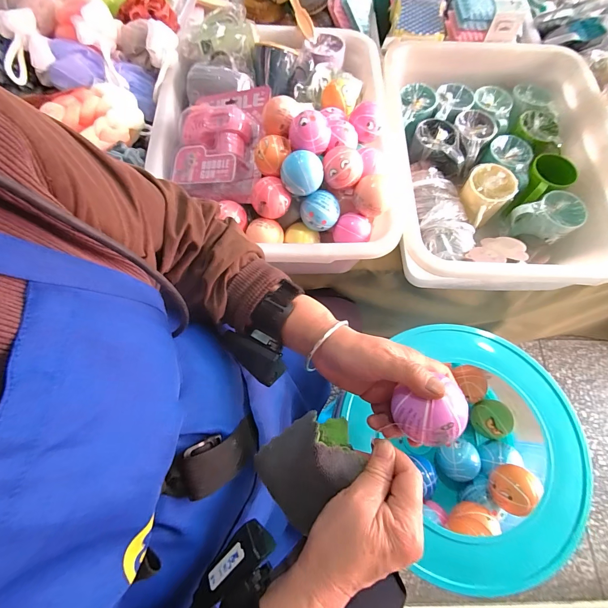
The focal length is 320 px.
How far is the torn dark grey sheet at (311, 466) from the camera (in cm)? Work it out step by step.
Edges: (368, 454), (300, 533)
Physical size ≈ 9.1 cm
Apparent size = √((368 − 300)² + (533 − 454)²) = 104 px
Distance = focal length × physical size ÷ apparent size = 320 × 9.1 ÷ 104 = 28.0 cm
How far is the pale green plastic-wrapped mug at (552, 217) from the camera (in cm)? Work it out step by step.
Edges: (509, 236), (583, 203)
Physical size ≈ 15.5 cm
Apparent size = √((583 − 509)² + (236 − 203)²) = 81 px
Distance = focal length × physical size ÷ apparent size = 320 × 15.5 ÷ 81 = 61.2 cm
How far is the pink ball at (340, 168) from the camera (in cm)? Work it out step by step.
Edges: (342, 145), (342, 190)
Physical size ≈ 6.7 cm
Apparent size = 190 − 145 = 45 px
Distance = focal length × physical size ÷ apparent size = 320 × 6.7 ÷ 45 = 47.6 cm
